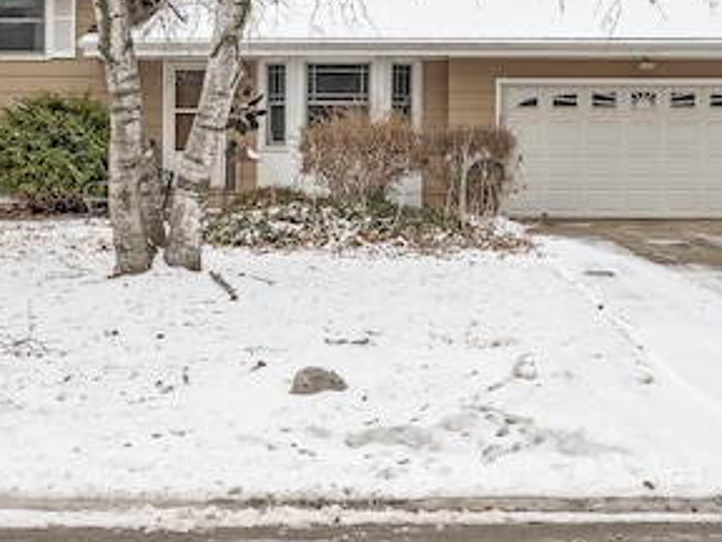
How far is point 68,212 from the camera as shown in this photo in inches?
683

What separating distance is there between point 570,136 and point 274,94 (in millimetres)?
4498

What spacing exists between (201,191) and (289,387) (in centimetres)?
357

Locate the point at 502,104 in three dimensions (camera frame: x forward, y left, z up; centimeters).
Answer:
(1904, -212, 251)

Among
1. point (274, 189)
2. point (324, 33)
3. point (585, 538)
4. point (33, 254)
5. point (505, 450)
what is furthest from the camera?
point (324, 33)

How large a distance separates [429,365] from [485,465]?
1.82 m

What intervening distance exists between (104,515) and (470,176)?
1075 centimetres

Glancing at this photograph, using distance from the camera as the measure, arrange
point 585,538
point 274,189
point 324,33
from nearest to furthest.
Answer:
1. point 585,538
2. point 274,189
3. point 324,33

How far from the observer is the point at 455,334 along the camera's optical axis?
352 inches

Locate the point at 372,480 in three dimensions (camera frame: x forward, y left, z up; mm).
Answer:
(5954, -47, -964)

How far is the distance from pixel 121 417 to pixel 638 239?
10.00 m

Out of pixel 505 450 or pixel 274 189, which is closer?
pixel 505 450

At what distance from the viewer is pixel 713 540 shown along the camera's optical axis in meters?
5.31

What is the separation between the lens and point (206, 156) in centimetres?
1042

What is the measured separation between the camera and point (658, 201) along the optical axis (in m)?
19.3

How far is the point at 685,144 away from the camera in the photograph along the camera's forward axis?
1923cm

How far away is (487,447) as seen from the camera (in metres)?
6.38

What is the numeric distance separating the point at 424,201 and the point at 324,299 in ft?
24.9

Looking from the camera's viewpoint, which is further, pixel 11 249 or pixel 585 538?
pixel 11 249

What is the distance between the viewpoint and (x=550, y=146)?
62.8ft

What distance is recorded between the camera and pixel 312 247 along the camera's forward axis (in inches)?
528

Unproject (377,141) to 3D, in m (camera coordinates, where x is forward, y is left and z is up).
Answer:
(14.18, -0.18, 1.45)
